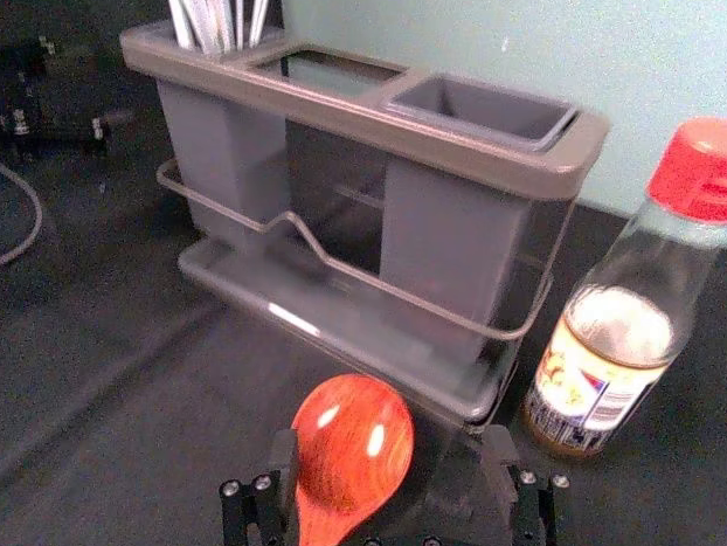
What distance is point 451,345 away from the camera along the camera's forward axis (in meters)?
0.234

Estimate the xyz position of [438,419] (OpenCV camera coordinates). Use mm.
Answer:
(42, 81, 256)

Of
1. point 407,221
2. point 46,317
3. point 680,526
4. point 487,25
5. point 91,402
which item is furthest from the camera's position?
point 487,25

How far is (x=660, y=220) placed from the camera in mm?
160

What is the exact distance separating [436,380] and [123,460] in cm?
17.1

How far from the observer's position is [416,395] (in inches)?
10.11

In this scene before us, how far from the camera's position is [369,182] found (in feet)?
1.475

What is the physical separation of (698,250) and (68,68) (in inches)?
16.16

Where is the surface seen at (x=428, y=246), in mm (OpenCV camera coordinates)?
(29, -12, 205)

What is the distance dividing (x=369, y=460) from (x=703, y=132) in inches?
7.27

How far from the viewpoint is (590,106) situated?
65.5 cm

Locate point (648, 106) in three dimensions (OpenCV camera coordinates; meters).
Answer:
(0.383, -0.224, 0.617)

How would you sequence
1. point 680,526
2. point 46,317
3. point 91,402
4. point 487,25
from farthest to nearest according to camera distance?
point 487,25 > point 46,317 > point 91,402 > point 680,526

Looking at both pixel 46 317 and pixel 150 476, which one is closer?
pixel 150 476

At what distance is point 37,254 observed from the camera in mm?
353

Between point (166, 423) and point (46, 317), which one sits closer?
point (166, 423)

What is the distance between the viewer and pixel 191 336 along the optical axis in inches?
11.69

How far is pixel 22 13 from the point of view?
62.2 cm

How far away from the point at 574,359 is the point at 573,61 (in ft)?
1.899

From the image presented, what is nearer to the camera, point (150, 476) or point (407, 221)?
point (407, 221)

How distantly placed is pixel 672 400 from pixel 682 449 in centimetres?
3.2

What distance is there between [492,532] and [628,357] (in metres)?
0.105

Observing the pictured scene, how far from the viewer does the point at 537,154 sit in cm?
15.1
